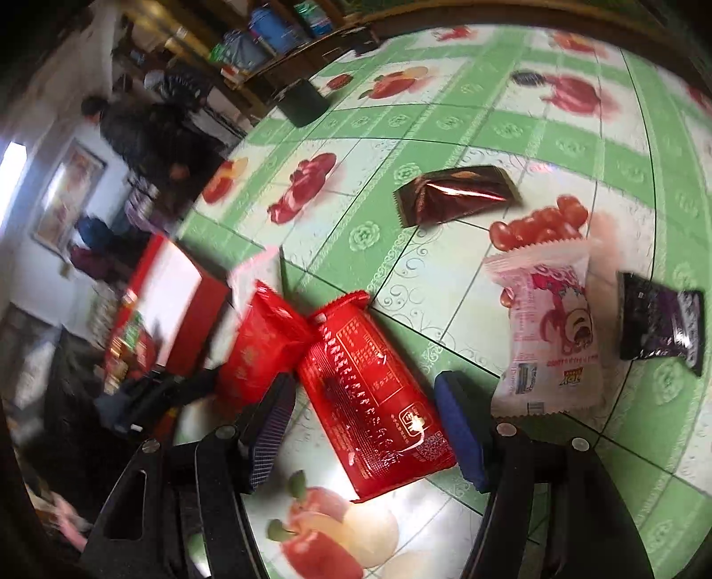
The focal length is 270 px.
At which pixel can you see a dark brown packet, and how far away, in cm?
[454, 196], 13.5 cm

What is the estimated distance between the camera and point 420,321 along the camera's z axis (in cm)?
13.9

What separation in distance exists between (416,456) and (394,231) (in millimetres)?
128

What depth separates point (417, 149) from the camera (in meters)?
0.185

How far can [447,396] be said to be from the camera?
9.9 centimetres

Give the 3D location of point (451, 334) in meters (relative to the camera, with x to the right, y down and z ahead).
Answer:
(0.043, 0.013, 0.129)

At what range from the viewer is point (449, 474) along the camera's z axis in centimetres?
10.5

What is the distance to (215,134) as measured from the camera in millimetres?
2628

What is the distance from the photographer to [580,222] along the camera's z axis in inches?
4.36

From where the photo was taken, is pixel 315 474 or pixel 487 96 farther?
pixel 487 96

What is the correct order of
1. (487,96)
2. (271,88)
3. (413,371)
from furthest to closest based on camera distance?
(271,88), (487,96), (413,371)

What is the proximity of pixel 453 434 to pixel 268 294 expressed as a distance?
0.124 metres

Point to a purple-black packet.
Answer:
(657, 324)

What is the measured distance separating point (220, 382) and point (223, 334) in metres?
0.061

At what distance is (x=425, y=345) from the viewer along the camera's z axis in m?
0.133

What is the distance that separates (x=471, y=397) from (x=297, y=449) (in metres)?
0.104

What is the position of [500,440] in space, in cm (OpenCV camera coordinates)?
(4.2, 4.1, 6.9)

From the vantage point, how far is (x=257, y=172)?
0.999 feet

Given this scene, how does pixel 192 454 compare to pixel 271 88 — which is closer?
pixel 192 454

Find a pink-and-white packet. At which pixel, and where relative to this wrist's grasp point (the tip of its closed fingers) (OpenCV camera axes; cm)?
(547,329), offset (6.7, -2.8, -4.4)
